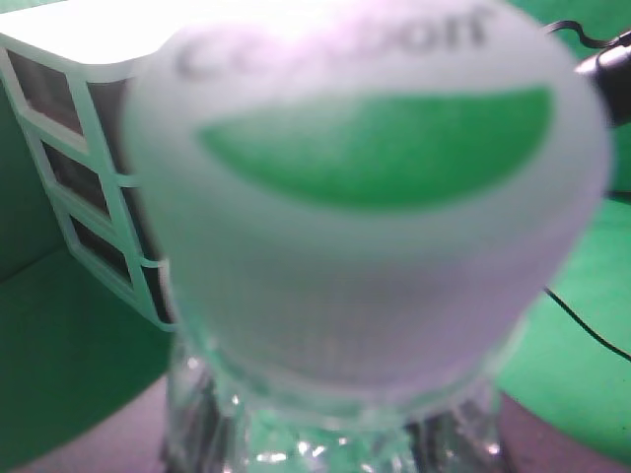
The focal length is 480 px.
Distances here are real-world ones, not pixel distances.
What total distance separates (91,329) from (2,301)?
127 millimetres

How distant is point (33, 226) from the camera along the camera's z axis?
607 mm

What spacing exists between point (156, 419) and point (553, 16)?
2.263 feet

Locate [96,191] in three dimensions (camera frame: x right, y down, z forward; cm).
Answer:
(-22.5, -2.9, 50.2)

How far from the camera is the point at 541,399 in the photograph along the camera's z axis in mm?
466

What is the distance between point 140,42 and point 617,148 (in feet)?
2.077

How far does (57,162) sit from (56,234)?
134mm

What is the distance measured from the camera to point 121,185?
434mm

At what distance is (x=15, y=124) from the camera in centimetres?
55.0

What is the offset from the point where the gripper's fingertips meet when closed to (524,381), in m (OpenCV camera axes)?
(0.203, 0.124, 0.363)

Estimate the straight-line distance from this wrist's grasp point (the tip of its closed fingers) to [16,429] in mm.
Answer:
454

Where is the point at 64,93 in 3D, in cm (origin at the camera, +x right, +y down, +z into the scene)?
(-22.2, -11.2, 43.3)

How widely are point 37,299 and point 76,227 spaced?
0.094 m

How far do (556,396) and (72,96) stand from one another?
0.514m

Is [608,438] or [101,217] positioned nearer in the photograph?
[608,438]

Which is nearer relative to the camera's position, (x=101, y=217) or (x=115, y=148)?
(x=115, y=148)

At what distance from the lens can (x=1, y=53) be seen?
0.490m

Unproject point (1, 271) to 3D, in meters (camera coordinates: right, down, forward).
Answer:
(-0.381, 0.062, 0.594)

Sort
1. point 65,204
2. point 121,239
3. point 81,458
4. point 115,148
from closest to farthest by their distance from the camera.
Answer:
point 81,458, point 115,148, point 121,239, point 65,204

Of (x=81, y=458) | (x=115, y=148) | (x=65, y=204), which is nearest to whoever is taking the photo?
(x=81, y=458)

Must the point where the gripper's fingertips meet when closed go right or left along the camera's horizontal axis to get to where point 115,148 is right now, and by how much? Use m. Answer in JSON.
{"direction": "left", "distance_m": 0.173}

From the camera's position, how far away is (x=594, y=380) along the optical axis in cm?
48.1

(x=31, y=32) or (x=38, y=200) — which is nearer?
(x=31, y=32)

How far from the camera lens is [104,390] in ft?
1.572

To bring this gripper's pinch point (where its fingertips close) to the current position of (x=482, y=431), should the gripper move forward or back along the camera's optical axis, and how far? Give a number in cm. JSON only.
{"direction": "back", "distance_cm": 4.3}

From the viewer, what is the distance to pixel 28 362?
506 millimetres

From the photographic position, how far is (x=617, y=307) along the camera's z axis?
0.558 metres
